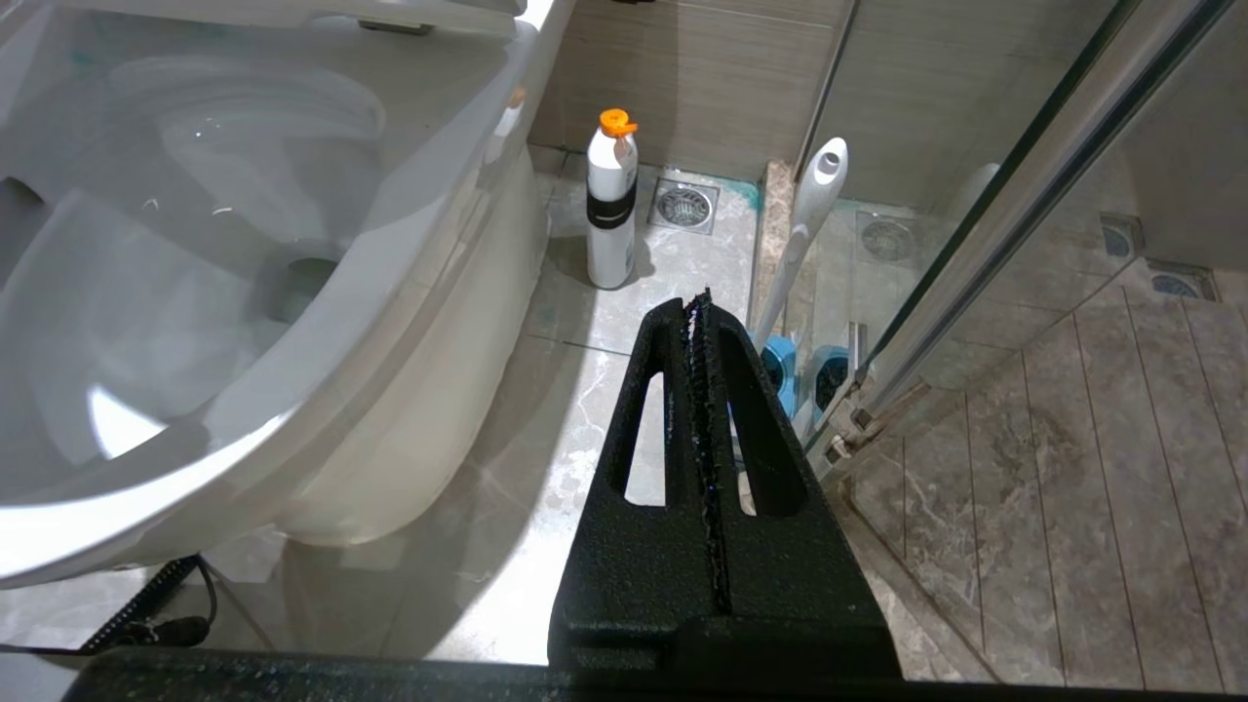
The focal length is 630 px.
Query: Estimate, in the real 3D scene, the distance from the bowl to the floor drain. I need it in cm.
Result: 65.2 cm or so.
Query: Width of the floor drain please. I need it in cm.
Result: It's about 9.8 cm across.
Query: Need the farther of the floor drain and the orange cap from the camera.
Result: My answer is the floor drain.
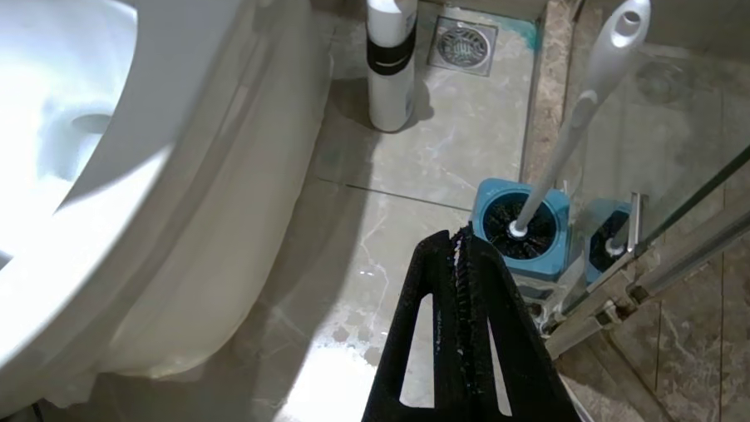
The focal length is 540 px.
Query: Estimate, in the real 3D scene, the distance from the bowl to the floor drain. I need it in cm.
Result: 68.2 cm or so.
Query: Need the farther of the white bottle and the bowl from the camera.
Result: My answer is the white bottle.
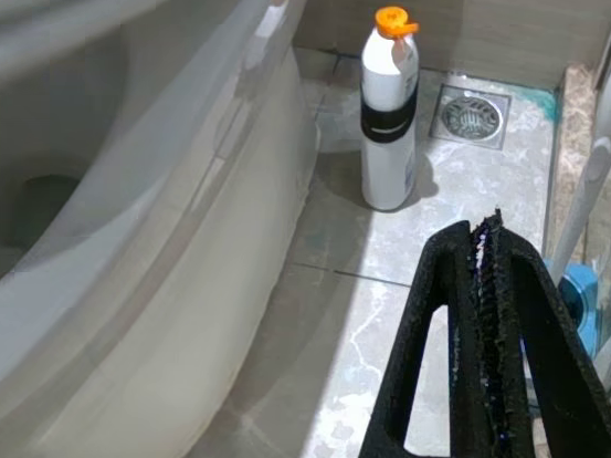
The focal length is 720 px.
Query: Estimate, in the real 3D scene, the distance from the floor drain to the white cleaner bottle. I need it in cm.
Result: 27.1 cm or so.
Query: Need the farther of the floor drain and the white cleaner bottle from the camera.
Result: My answer is the floor drain.
